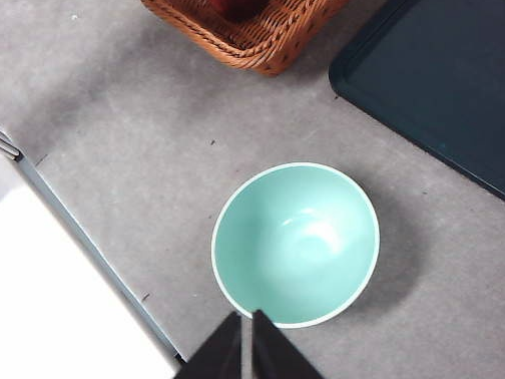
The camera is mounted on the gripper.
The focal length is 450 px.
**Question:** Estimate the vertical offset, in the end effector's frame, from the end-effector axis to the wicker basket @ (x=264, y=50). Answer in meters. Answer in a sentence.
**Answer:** It's 0.065 m up in the gripper's frame.

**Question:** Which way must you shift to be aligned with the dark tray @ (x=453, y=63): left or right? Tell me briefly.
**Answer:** Looks like right.

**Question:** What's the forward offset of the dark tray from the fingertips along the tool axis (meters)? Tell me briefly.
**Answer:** 0.289 m forward.

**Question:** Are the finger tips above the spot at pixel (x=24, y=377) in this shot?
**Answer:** Yes.

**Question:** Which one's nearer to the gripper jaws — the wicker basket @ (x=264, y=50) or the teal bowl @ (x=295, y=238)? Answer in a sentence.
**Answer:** The teal bowl sits closer.

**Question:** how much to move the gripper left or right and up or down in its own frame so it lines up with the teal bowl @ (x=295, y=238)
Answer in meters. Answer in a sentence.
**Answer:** Shift 0.041 m right and 0.078 m down.

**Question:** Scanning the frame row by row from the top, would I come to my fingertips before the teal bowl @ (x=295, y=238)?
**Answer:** No.

